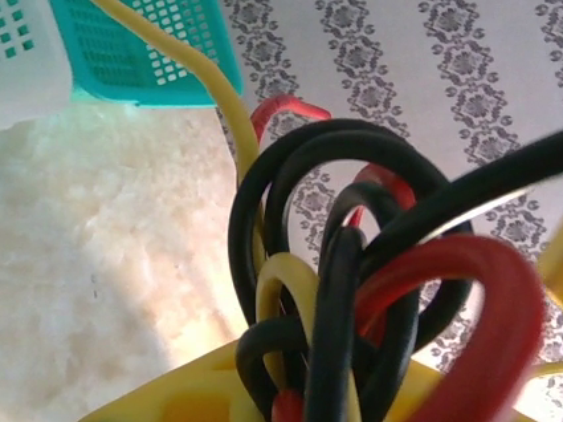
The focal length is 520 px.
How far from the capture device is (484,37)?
2.148 ft

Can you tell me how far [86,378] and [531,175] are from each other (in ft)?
1.469

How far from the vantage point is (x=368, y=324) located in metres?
0.071

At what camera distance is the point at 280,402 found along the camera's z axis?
7.3cm

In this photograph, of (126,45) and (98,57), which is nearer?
(98,57)

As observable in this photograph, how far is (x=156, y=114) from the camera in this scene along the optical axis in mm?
615

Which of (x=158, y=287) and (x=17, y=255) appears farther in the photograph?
(x=158, y=287)

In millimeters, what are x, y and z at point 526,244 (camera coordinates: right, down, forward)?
(334, 46, 696)

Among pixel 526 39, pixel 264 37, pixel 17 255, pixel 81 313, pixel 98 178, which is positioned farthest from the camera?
pixel 264 37

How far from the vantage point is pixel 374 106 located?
0.729 m

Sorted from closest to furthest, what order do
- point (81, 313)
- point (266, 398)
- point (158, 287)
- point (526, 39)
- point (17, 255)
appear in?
point (266, 398), point (17, 255), point (81, 313), point (158, 287), point (526, 39)

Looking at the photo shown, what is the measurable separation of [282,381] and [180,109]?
624 mm

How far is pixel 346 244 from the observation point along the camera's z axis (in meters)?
0.067

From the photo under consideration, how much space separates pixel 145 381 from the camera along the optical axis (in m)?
0.494

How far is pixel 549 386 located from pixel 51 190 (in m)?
0.693

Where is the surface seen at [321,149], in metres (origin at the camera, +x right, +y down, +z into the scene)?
(0.006, -0.010, 0.081)

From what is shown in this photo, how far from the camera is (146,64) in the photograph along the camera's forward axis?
60.0 centimetres

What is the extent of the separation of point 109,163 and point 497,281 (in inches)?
20.29

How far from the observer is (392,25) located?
694 millimetres

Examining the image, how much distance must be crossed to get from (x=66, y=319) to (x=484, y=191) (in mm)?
435

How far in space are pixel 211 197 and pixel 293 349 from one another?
24.04 inches

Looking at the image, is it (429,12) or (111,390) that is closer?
(111,390)

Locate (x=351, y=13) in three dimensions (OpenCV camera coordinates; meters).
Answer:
(0.099, -0.275, 0.711)
